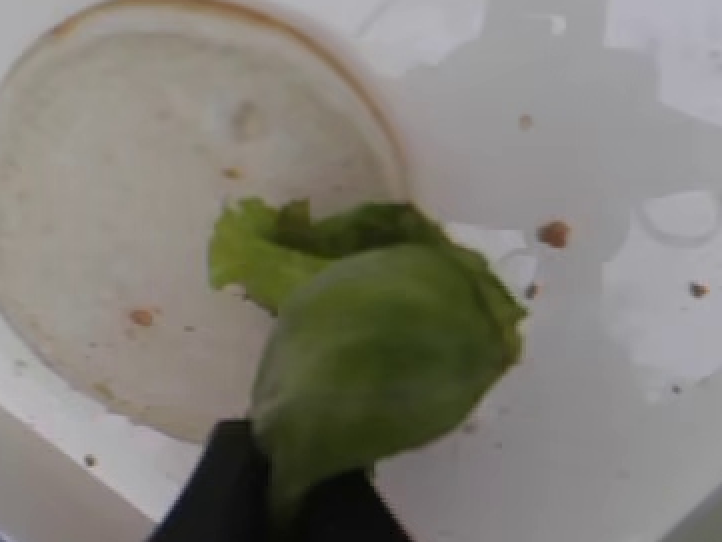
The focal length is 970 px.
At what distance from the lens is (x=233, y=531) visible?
0.091 metres

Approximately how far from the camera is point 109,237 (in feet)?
0.638

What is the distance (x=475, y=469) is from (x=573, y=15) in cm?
9.6

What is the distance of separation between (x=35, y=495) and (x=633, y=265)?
14.0 cm

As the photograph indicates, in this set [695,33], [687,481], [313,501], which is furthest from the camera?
[687,481]

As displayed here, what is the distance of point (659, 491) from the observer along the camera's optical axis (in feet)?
0.679

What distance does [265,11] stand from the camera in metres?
0.187

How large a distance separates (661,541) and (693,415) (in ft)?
0.096

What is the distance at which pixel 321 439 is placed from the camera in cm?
10.6

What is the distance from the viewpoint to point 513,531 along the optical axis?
0.216m

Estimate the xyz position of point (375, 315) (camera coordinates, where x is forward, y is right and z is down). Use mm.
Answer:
(112, 2, 5)

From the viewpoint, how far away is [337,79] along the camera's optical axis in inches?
6.95

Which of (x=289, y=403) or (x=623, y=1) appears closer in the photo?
(x=289, y=403)

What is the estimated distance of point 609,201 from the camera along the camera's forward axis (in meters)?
0.189

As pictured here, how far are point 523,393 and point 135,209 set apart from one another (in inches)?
3.44

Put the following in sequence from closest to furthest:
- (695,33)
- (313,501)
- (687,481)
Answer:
(313,501) < (695,33) < (687,481)

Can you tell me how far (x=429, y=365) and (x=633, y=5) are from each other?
9.6 cm

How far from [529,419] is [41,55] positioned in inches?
4.82

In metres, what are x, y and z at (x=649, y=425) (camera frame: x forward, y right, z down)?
(0.203, 0.057, 0.031)

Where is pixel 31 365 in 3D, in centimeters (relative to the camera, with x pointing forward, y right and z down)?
(22.4, -7.7, 2.2)

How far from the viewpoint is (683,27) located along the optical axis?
17.7cm

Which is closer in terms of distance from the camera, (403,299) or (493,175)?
(403,299)

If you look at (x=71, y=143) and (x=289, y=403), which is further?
(x=71, y=143)
